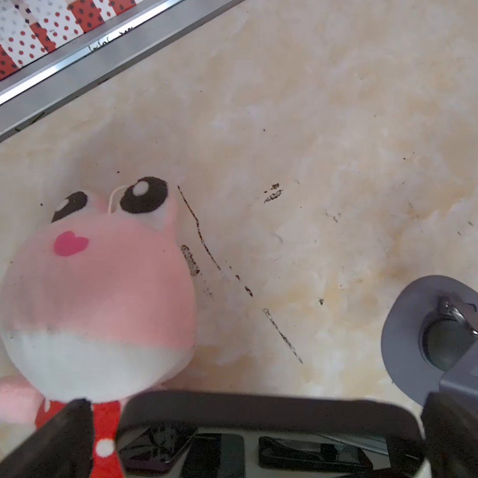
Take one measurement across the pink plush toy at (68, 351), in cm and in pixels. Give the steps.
Real size ≈ 8.3 cm
Edges: (3, 340), (181, 370)
Size in the image = √((181 - 3)² + (370 - 340)²) = 181 px
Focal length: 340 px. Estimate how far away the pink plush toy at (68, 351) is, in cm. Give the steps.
Depth = focal length × real size / size in the image = 340 × 8.3 / 181 = 15.6 cm
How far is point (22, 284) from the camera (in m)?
0.154
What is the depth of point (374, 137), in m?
0.257
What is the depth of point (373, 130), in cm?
25.8
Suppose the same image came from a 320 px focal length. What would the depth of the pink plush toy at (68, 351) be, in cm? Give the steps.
Depth = focal length × real size / size in the image = 320 × 8.3 / 181 = 14.7 cm
